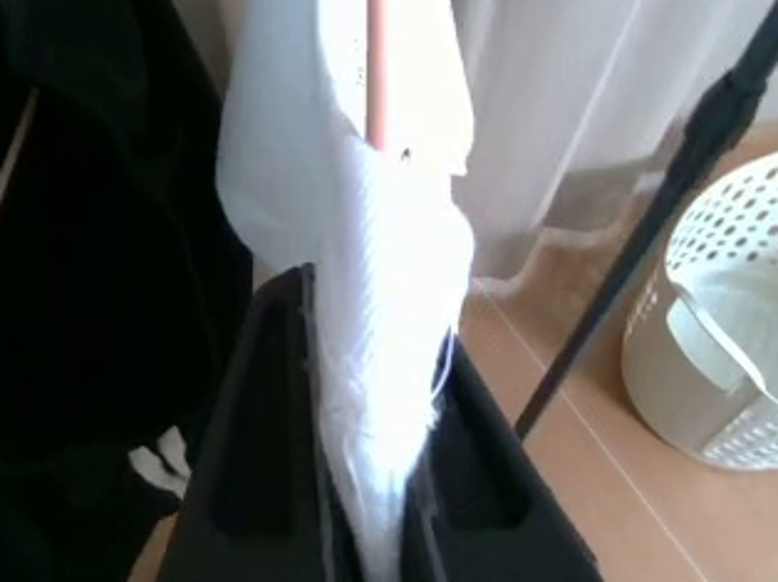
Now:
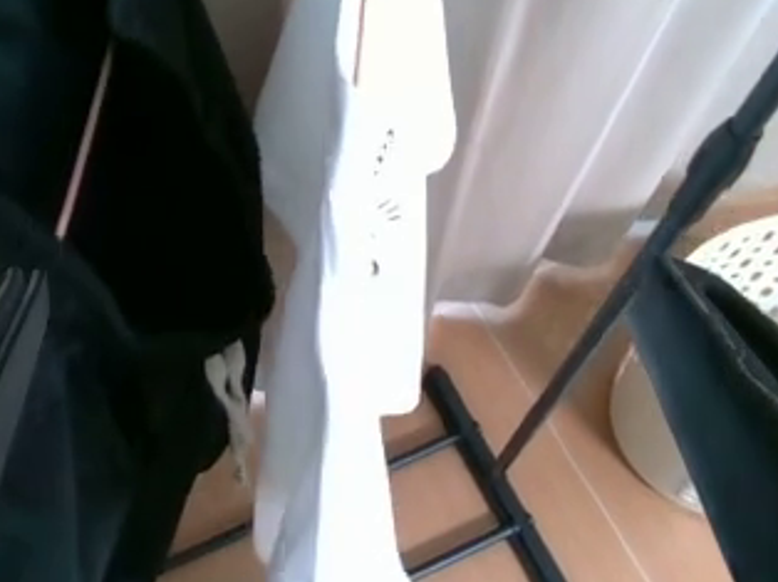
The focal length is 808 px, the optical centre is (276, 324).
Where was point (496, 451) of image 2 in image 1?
[512, 425]
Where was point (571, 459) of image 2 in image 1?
[585, 423]
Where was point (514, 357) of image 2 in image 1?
[521, 329]
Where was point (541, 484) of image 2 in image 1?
[557, 455]
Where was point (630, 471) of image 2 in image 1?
[648, 431]
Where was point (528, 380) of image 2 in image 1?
[537, 350]
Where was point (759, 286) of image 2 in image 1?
[766, 224]
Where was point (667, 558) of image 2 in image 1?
[696, 518]
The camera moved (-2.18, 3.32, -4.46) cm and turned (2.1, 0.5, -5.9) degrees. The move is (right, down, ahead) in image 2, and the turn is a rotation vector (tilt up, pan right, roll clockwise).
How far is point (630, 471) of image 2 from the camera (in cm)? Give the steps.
Match in image 1: (648, 431)
Lens distortion: small
Without the rotation = (648, 431) rotated by (-2.1, -0.5, 5.9) degrees = (627, 498)
Shift in y = 498 − 471 = 27 px
Pixels from centre = 498 − 324 = 174 px
Depth = (focal length × move down − pixels from centre × move ahead) ÷ shift = (808 × 3.32 − 174 × (-4.46)) ÷ 27 = (2682.56 − (-776.04)) ÷ 27 = 3458.6 ÷ 27 = 128.1 cm
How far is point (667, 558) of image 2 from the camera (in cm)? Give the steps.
Match in image 1: (696, 518)
Lens distortion: small
Without the rotation = (696, 518) rotated by (-2.1, -0.5, 5.9) degrees = (668, 591)
Shift in y = 591 − 558 = 33 px
Pixels from centre = 591 − 324 = 267 px
Depth = (focal length × move down − pixels from centre × move ahead) ÷ shift = (808 × 3.32 − 267 × (-4.46)) ÷ 33 = (2682.56 − (-1190.82)) ÷ 33 = 3873.38 ÷ 33 = 117.4 cm
